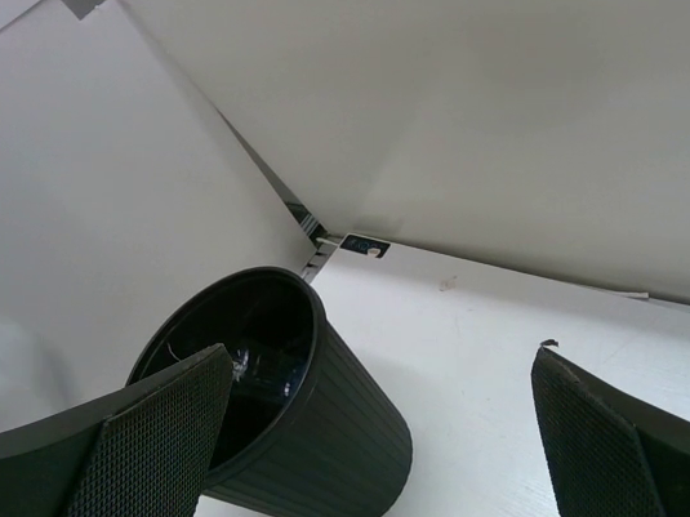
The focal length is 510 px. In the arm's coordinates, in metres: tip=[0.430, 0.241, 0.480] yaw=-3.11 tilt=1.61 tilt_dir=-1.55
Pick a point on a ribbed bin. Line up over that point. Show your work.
Ribbed bin: at (337, 437)
Where the gripper would land: below the image
Error right in the image: about -0.189 m
Error up in the image: about 0.138 m
Image right, in the arm's axes = (cos(yaw), sin(yaw)) = (cos(-3.11), sin(-3.11)) = (-1.000, -0.032)
Image up, in the arm's axes = (-sin(yaw), cos(yaw)) = (0.032, -1.000)
Move = error right * image right + error up * image up = -0.189 * (-1.000, -0.032) + 0.138 * (0.032, -1.000) = (0.193, -0.132) m
Target = tip + move = (0.430, 0.241) + (0.193, -0.132) = (0.623, 0.109) m
Distance to move = sqrt(0.193^2 + (-0.132)^2) = 0.234 m
Lined up to begin with (within 0.02 m)? 0.234 >= 0.02, so no
